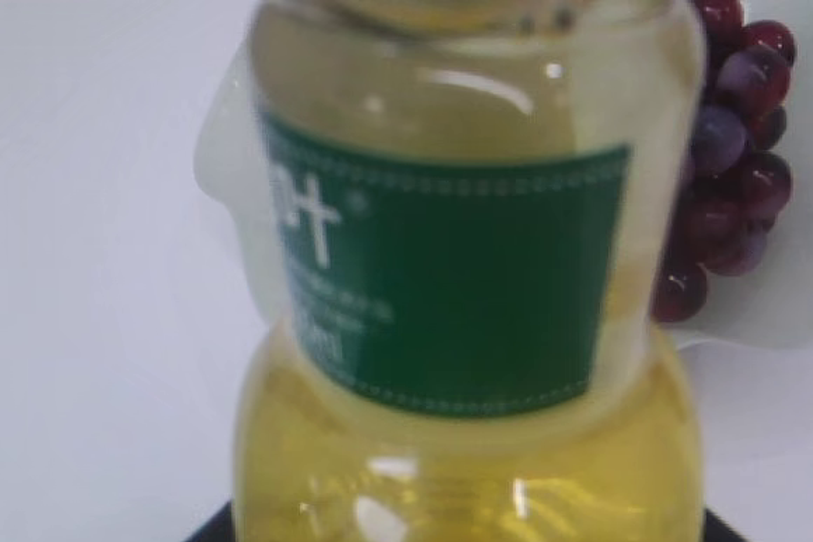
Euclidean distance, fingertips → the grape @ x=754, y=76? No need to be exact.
5 inches.

